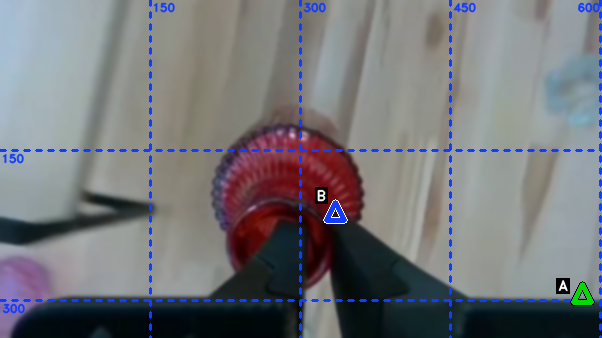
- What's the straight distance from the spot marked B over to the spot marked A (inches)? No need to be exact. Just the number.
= 15
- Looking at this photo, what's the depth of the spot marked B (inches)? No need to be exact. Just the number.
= 5
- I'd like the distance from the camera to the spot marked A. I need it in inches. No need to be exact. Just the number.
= 14
